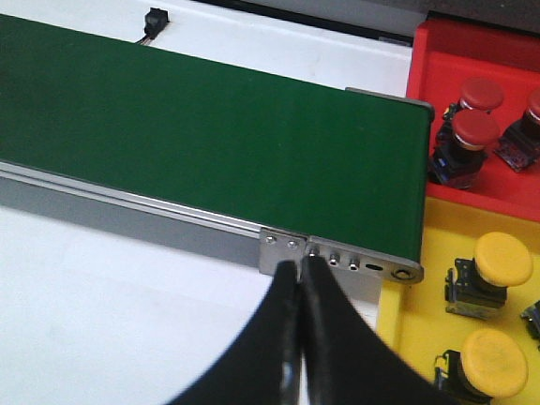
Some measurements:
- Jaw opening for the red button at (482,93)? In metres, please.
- 0.035 m
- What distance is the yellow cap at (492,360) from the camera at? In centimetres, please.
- 26.3 cm
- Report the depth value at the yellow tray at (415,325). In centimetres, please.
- 34.9 cm
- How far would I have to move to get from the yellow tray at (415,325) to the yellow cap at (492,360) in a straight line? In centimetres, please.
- 8.9 cm
